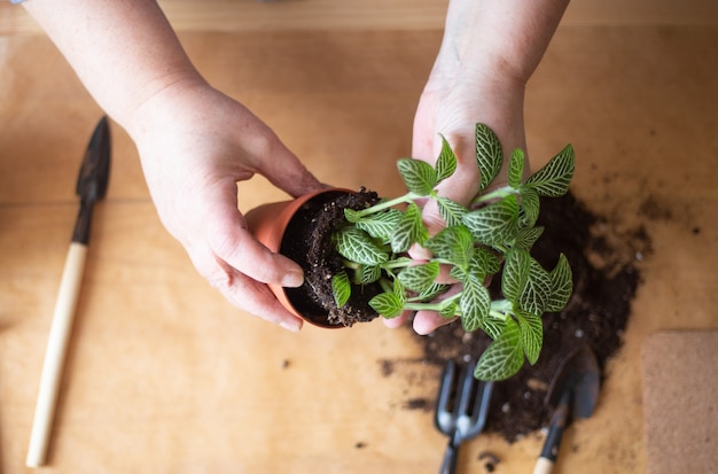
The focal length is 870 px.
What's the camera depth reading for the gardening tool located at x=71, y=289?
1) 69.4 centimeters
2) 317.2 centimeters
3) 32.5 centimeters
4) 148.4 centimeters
1) 69.4 centimeters
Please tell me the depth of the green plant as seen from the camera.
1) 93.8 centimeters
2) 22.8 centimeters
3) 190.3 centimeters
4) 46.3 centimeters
4) 46.3 centimeters
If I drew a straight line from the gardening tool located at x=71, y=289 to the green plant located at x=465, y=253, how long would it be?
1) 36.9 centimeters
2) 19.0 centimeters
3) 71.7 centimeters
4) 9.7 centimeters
1) 36.9 centimeters
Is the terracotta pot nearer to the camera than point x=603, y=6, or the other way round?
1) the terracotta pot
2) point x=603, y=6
1) the terracotta pot
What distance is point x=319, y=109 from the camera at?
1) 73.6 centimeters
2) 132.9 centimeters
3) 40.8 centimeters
1) 73.6 centimeters
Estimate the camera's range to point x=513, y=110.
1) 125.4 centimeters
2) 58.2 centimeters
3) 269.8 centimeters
2) 58.2 centimeters
